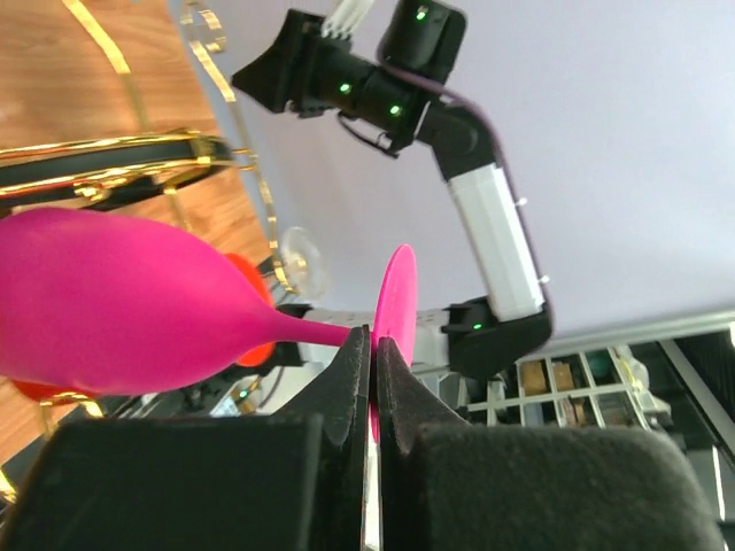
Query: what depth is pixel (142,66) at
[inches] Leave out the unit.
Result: 25.5
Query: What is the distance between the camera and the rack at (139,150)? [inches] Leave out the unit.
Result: 8.6
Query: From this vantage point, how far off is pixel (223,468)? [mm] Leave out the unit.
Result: 31
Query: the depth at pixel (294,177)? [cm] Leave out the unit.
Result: 86.2
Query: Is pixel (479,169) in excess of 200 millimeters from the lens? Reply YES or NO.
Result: YES.
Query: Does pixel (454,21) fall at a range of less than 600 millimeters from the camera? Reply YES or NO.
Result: YES.
